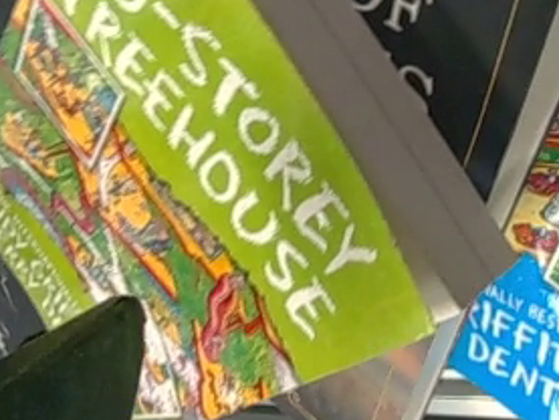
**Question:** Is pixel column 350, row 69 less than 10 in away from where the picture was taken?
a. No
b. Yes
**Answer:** b

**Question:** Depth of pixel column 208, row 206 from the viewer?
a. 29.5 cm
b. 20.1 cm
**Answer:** b

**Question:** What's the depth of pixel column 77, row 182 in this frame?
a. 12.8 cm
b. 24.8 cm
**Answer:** b

